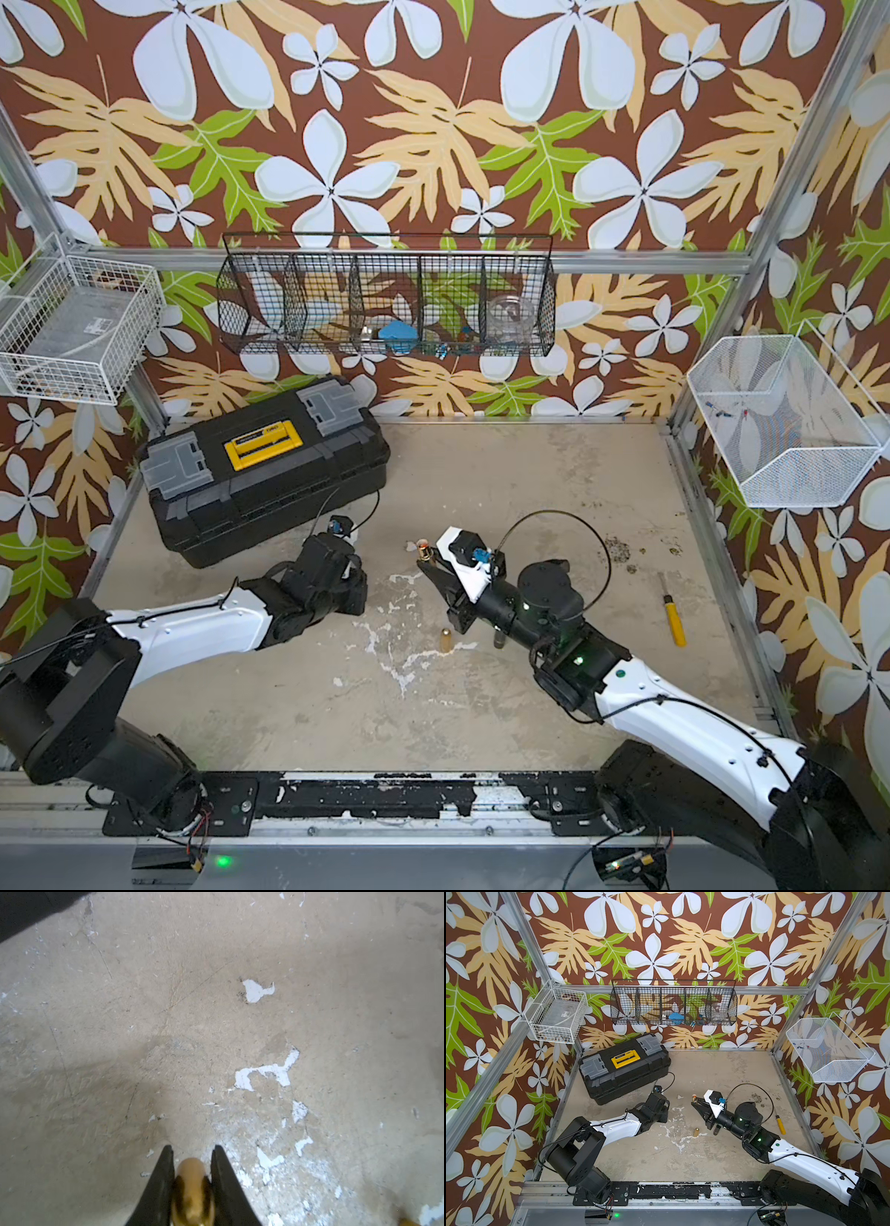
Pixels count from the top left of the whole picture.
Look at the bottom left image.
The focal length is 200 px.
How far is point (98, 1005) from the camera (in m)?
0.15
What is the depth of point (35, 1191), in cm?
11.9
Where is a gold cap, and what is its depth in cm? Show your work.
Location: (190, 1187)
Opposite edges: (173, 1191), (211, 1191)
Size in pixels = 211 - 173 = 38 px
Real size ≈ 1.4 cm
Distance = focal length * real size / size in pixels = 200 * 1.4 / 38 = 7.4 cm
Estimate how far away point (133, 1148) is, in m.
0.13
